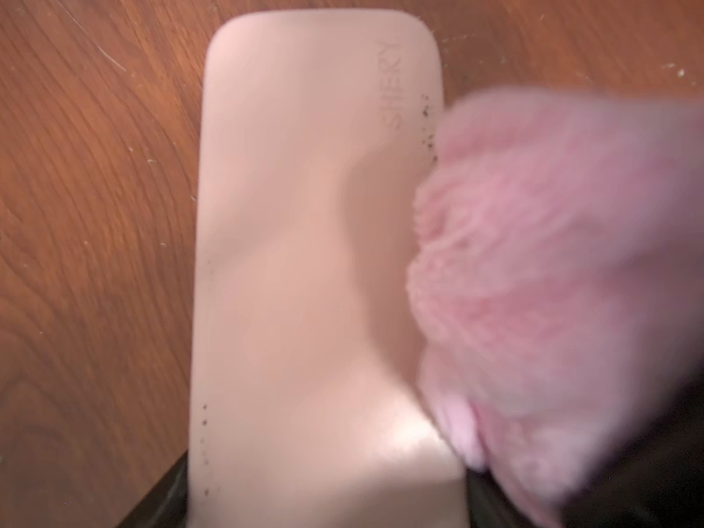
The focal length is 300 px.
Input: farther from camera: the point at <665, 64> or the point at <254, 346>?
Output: That's the point at <665, 64>.
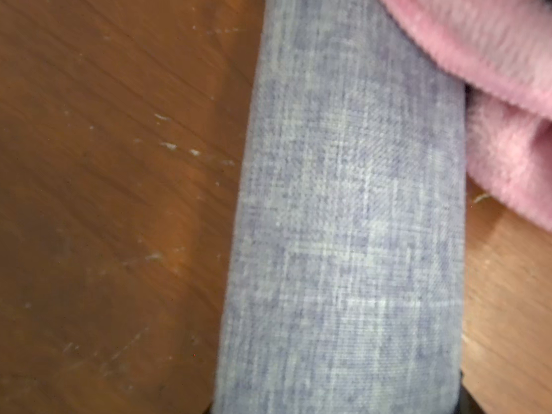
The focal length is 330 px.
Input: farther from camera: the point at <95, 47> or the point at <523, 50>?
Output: That's the point at <95, 47>.
